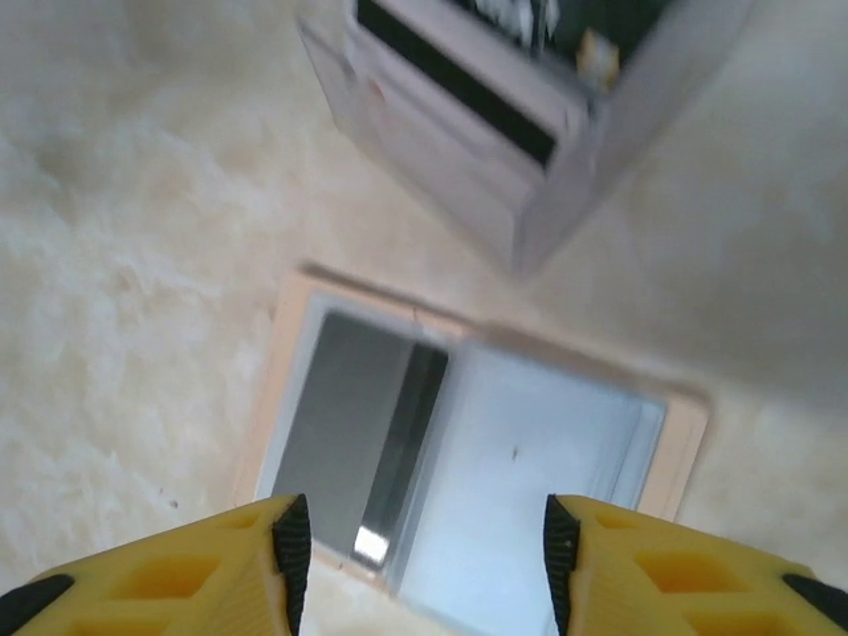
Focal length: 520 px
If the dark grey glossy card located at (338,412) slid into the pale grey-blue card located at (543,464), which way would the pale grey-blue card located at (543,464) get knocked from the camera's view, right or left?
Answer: Right
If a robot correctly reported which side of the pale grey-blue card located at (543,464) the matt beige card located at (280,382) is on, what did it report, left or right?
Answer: Left
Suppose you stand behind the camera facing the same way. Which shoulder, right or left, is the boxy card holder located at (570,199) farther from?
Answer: Left
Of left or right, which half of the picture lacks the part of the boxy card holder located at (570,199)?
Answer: Left
